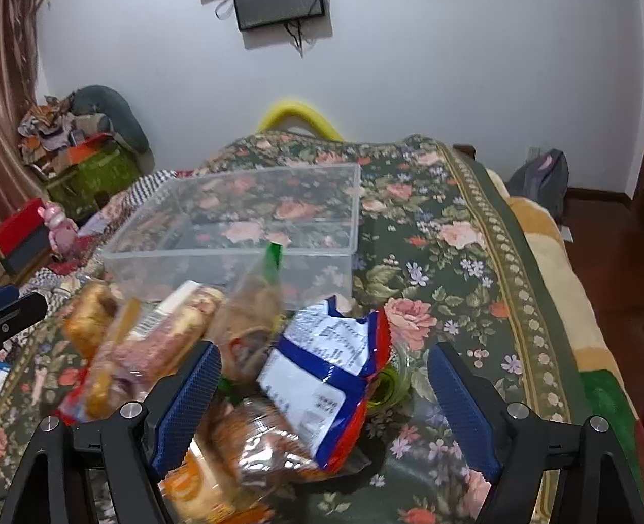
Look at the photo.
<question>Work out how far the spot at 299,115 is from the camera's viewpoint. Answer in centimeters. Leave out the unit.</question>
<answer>139.5</answer>
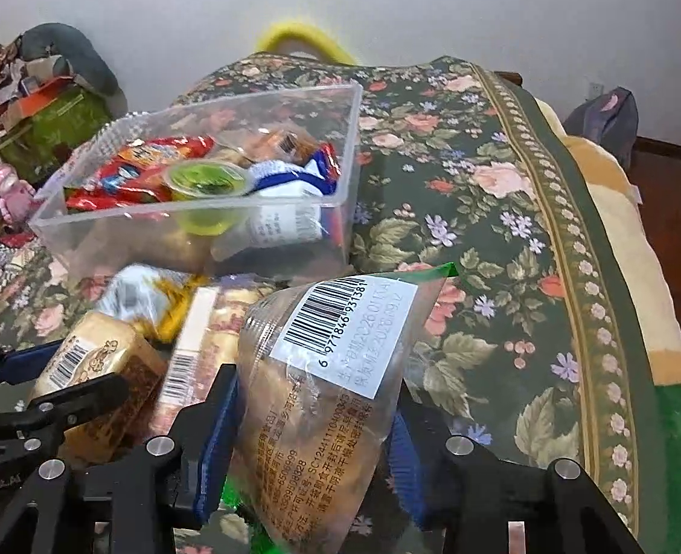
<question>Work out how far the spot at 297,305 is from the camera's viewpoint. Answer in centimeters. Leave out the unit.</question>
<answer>10.9</answer>
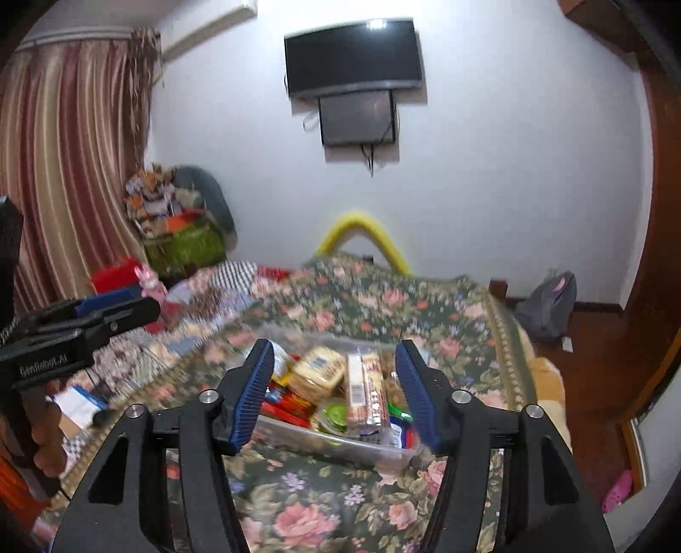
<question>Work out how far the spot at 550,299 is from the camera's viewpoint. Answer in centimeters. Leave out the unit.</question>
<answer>103.8</answer>
